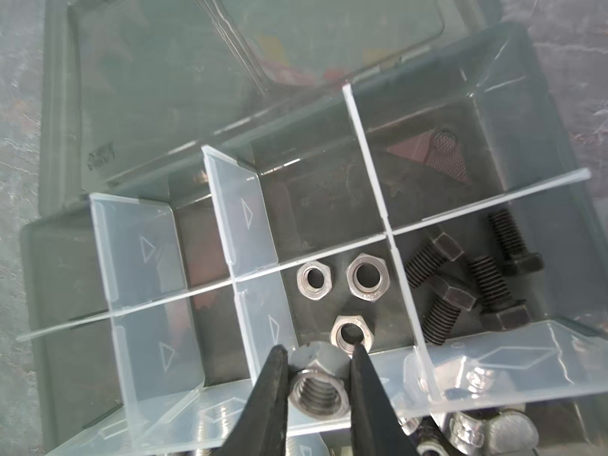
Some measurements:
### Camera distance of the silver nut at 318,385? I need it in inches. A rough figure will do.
Approx. 4 inches.

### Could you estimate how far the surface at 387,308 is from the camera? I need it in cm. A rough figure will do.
Approx. 15 centimetres.

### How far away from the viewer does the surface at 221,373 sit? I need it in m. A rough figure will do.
Approx. 0.18 metres.

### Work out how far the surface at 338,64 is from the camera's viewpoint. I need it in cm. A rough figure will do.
Approx. 17 centimetres.

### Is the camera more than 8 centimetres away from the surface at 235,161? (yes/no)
Yes.

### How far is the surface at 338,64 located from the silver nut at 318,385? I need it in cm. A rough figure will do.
Approx. 17 centimetres.

